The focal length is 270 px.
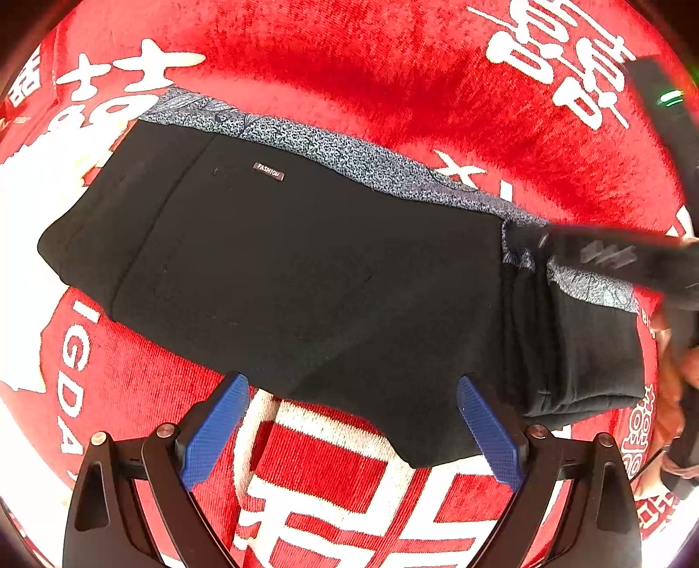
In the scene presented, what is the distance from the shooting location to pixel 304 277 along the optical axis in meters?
0.152

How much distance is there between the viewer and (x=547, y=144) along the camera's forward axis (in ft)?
0.620

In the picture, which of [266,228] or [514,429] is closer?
[514,429]

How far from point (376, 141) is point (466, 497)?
0.323 metres

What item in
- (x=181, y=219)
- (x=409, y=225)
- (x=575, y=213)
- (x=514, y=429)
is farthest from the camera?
(x=575, y=213)

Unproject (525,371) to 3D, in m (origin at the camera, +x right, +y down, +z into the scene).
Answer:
(0.114, 0.048, 0.147)

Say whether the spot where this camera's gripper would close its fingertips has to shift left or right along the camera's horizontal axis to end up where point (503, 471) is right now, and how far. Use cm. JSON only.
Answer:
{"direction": "right", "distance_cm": 4.7}

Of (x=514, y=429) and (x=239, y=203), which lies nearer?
(x=514, y=429)

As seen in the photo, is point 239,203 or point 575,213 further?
point 575,213

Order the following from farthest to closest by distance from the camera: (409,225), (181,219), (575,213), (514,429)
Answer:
(575,213)
(409,225)
(181,219)
(514,429)

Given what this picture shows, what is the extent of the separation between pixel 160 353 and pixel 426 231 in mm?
198

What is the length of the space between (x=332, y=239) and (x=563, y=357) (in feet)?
0.564

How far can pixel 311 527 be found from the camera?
0.131 m

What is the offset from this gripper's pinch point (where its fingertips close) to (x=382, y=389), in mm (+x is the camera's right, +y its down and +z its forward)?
(17, 16, 14)

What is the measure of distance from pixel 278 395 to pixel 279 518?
0.099 meters

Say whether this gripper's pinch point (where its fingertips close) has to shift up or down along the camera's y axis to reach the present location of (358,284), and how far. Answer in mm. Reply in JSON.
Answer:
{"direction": "up", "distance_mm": 42}

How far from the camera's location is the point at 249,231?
0.486ft

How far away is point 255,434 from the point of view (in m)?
0.151

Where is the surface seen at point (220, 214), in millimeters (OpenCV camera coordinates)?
(-80, -51, 145)

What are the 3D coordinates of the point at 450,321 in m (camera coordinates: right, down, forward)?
(0.064, 0.016, 0.168)

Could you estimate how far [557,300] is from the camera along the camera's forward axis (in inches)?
5.93

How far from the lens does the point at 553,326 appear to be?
0.146m

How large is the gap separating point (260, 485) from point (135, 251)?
169 millimetres

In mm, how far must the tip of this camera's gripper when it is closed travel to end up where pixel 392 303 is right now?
51

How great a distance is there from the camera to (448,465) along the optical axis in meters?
0.146

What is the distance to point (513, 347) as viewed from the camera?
160 mm

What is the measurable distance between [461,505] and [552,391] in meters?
0.100
